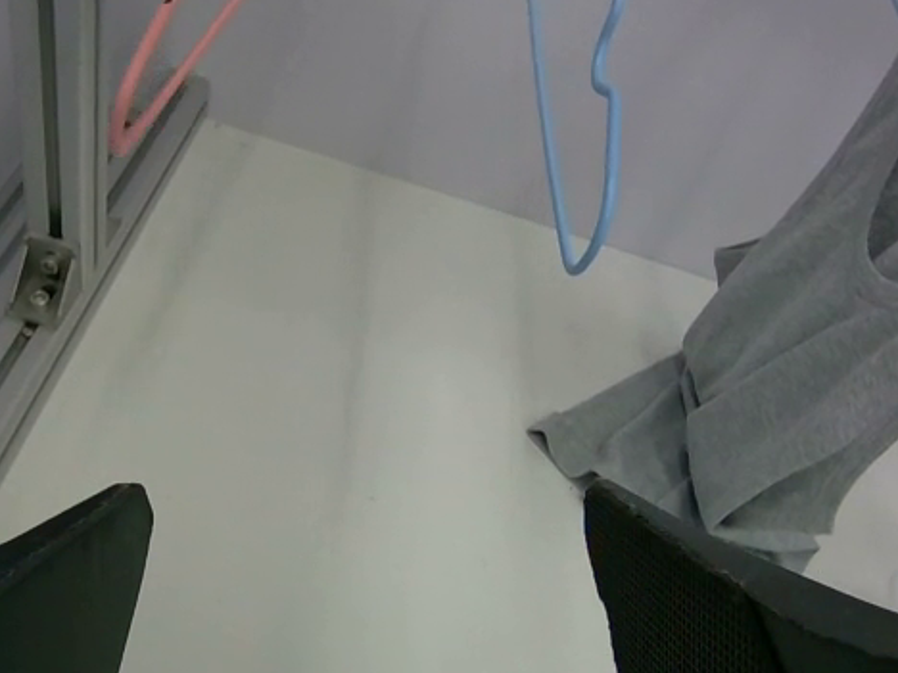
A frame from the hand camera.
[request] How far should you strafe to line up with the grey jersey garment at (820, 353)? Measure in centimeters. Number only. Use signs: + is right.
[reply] 28.3
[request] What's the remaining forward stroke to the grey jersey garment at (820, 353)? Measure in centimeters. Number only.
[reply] 24.0
